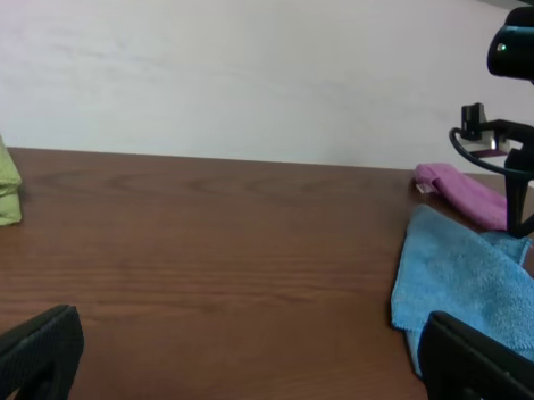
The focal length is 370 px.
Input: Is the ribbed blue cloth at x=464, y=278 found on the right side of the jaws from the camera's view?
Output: Yep.
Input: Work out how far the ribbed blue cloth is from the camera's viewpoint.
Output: 39.6 centimeters.
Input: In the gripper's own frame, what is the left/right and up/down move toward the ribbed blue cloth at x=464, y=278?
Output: 23.4 centimeters to the right, then 18.3 centimeters down.
